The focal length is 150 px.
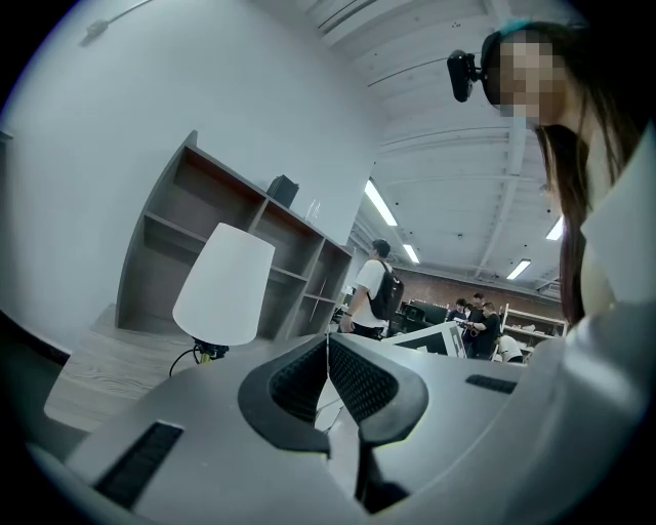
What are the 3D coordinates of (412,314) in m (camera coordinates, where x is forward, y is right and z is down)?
(1.729, 1.055, 0.661)

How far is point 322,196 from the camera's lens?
2.680ft

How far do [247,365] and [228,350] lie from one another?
28.1 cm

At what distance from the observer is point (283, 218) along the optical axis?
62.9cm

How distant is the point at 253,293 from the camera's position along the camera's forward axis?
0.224 metres

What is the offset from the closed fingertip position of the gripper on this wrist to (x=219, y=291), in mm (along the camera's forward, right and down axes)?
(80, -159, -10)

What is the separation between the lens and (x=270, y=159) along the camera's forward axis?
57.5cm

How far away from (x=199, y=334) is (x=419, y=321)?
208.1cm

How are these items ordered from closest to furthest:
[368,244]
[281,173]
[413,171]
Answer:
1. [281,173]
2. [413,171]
3. [368,244]

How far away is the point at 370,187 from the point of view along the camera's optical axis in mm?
1906

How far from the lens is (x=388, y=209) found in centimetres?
229.0

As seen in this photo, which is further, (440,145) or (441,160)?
(441,160)

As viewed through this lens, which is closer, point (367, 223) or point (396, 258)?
point (367, 223)

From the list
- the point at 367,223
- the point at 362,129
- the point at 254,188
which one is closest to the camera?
the point at 254,188

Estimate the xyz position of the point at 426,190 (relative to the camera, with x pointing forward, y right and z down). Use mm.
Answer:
(2063, 1558, -1117)

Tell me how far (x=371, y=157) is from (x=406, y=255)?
4250 millimetres

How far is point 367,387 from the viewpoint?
68mm

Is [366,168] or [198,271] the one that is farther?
[366,168]

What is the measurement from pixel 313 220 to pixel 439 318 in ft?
8.100

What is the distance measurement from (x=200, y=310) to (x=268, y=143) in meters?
0.697

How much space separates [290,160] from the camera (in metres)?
0.643

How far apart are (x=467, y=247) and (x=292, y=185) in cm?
422.4

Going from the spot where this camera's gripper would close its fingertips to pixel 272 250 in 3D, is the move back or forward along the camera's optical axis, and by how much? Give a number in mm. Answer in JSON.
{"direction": "forward", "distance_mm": 141}

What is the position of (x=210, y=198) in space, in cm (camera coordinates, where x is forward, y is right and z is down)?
(44.3, -40.7, -21.9)

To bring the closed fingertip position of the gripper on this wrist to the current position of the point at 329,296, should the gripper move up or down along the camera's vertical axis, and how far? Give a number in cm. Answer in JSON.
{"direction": "down", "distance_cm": 14.9}

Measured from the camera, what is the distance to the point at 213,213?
1.517ft

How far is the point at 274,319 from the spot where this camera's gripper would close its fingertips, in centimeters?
68.7
